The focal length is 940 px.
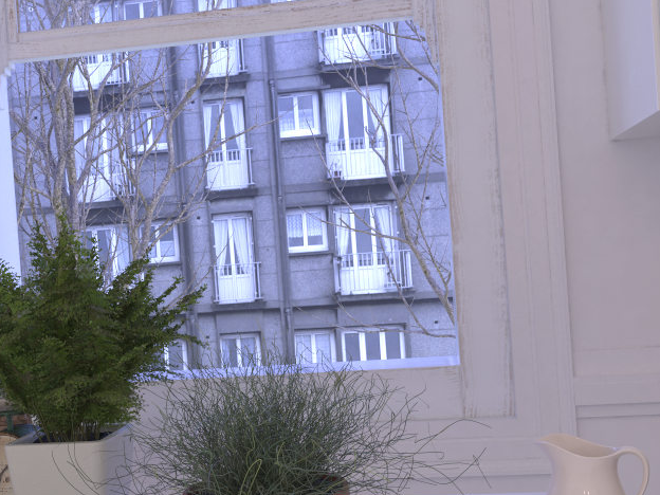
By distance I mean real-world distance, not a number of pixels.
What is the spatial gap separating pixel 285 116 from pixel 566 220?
3573mm

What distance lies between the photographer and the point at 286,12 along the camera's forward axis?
2.08 m

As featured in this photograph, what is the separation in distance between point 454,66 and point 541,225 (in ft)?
1.22

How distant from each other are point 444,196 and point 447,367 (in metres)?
3.35

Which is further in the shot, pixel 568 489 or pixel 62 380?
pixel 62 380

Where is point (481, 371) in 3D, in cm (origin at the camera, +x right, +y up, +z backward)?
(31, -26, -194)

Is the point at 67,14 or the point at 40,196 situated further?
the point at 40,196

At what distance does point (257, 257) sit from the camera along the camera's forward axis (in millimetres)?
5336

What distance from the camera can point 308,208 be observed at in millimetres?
5306

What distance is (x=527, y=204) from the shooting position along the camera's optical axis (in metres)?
1.89

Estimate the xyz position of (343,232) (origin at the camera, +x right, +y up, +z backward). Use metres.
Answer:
(0.07, 0.09, -5.29)

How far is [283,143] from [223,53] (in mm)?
624

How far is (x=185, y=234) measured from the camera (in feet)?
17.6

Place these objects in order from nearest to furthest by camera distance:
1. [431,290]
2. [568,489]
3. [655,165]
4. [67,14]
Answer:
[568,489], [655,165], [67,14], [431,290]

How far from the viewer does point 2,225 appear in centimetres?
214

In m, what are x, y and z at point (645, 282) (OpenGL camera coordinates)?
(0.62, -0.07, -1.88)

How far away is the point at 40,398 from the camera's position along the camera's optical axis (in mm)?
1366

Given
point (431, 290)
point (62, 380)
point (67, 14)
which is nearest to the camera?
point (62, 380)

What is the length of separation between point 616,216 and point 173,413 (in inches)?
39.2

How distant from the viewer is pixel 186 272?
17.6ft

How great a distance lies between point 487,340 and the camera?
194cm

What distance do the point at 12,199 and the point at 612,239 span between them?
1359 millimetres
